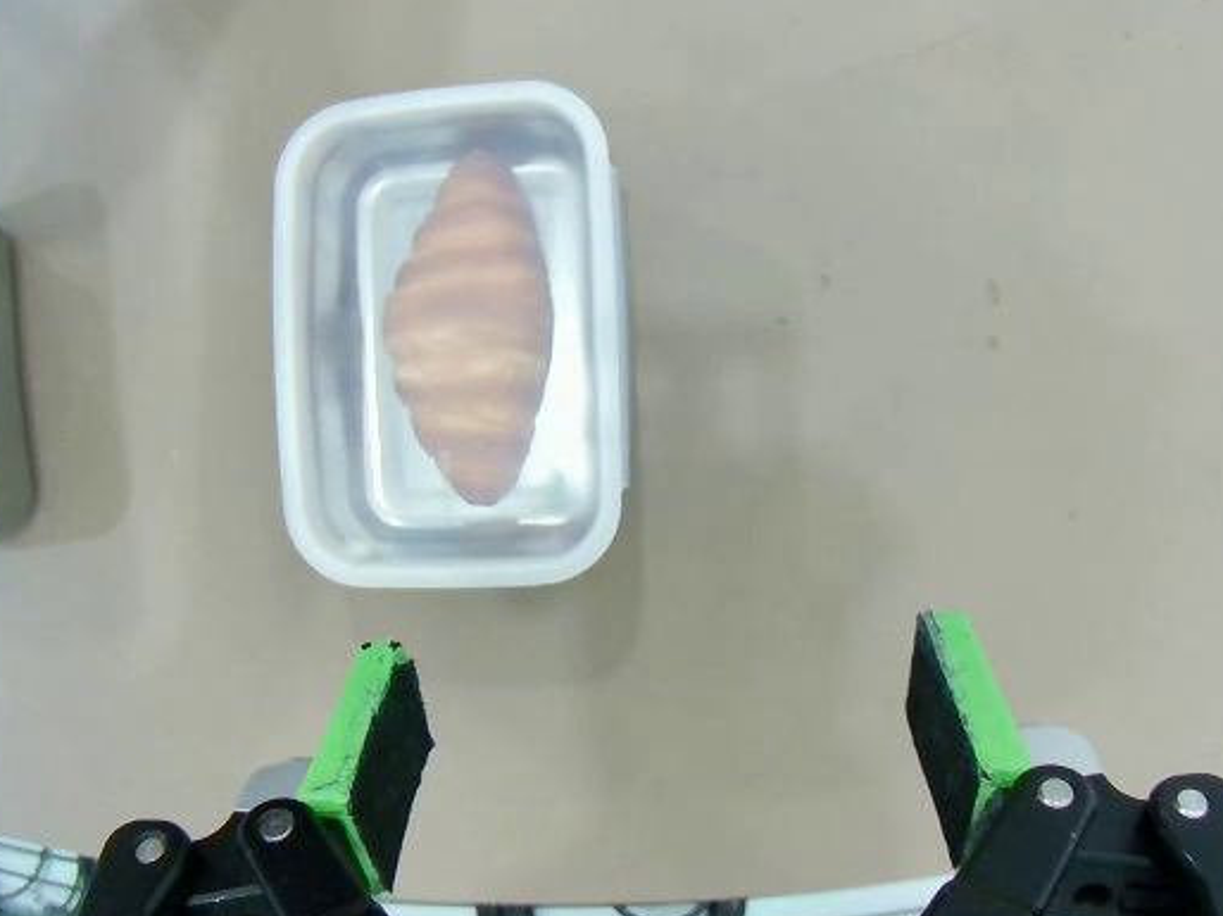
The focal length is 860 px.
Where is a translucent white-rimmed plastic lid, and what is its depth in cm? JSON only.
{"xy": [377, 515], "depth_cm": 37.0}
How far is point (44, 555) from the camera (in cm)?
37.7
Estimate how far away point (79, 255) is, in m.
0.366
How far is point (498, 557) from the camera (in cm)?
35.9
